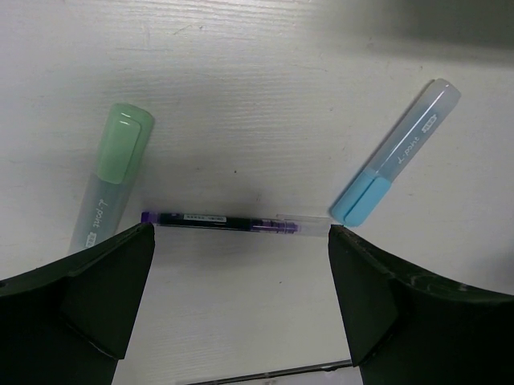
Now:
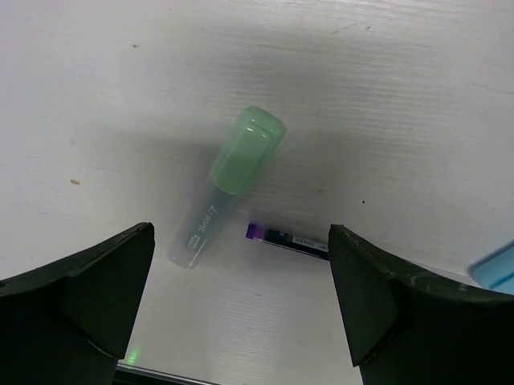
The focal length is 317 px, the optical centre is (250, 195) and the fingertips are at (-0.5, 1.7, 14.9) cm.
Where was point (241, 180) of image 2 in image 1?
[123, 169]
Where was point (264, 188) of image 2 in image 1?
[148, 176]
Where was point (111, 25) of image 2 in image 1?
out of view
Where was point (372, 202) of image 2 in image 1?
[242, 171]
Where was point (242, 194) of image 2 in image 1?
[128, 183]
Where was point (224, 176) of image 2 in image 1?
[106, 167]
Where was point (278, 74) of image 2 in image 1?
[136, 72]
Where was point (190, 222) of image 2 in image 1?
[83, 221]
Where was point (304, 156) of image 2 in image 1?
[176, 140]
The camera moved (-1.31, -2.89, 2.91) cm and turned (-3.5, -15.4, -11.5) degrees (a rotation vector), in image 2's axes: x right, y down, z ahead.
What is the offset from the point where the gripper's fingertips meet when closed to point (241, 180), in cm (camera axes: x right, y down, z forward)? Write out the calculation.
In image 1: (123, 169)
Lens distortion: small
Without the rotation = (123, 169) rotated by (3.5, 15.4, 11.5) degrees = (222, 136)
Disparity in y = 136 − 180 = -44 px
Pixels from centre = 136 − 195 = -59 px
Depth = (focal length × move down − pixels from centre × move ahead) / disparity = (317 × (-2.89) − (-59) × 2.91) / (-44) = (-916.13 − (-171.69)) / (-44) = -744.44 / (-44) = 16.9 cm
Right of the camera = (x − centre x) × depth / focal length = (241 − 250) × 16.9 / 317 = -0.5 cm
Down from the camera = (y − centre y) × depth / focal length = (180 − 195) × 16.9 / 317 = -0.8 cm
From the fingertips = (right, down, depth) − fingertips = (-0.5, -0.8, 16.9) − (-0.5, 1.7, 14.9) = (0.0, -2.5, 2.0) cm
If I closed now, would that point be between the fingertips? no
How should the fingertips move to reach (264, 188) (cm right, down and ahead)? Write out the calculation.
In image 1: (148, 176)
Lens distortion: small
Without the rotation = (148, 176) rotated by (3.5, 15.4, 11.5) degrees = (243, 147)
Disparity in y = 147 − 188 = -41 px
Pixels from centre = 147 − 195 = -48 px
Depth = (focal length × move down − pixels from centre × move ahead) / disparity = (317 × (-2.89) − (-48) × 2.91) / (-41) = (-916.13 − (-139.68)) / (-41) = -776.45 / (-41) = 18.9 cm
Right of the camera = (x − centre x) × depth / focal length = (264 − 250) × 18.9 / 317 = 0.8 cm
Down from the camera = (y − centre y) × depth / focal length = (188 − 195) × 18.9 / 317 = -0.4 cm
From the fingertips = (right, down, depth) − fingertips = (0.8, -0.4, 18.9) − (-0.5, 1.7, 14.9) = (1.3, -2.1, 4.0) cm
If I closed now, would that point be between the fingertips? no
